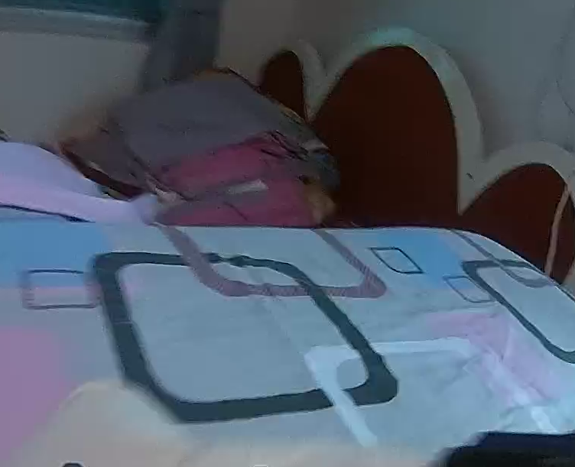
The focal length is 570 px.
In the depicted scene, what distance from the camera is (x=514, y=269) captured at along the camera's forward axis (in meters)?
0.934

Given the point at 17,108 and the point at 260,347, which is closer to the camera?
the point at 260,347

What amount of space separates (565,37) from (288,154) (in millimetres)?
801

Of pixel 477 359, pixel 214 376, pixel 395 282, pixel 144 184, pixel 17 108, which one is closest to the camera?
pixel 214 376

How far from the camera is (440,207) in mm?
1428

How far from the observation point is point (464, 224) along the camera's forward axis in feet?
4.489

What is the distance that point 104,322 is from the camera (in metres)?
0.449

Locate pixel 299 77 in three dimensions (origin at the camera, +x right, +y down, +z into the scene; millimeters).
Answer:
(54, -526, 1882)

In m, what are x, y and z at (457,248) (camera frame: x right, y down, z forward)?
(0.289, 0.016, 0.941)

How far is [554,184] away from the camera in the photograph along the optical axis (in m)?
1.182

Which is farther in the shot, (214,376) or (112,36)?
(112,36)

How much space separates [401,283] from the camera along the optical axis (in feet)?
2.385

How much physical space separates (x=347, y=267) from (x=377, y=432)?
322 mm

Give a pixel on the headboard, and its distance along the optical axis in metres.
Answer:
[402,131], 1.539 metres

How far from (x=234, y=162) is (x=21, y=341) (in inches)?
43.80

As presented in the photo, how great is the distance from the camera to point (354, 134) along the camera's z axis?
1.676 meters

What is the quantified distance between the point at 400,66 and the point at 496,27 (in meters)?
0.303

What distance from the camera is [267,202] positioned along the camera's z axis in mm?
1467
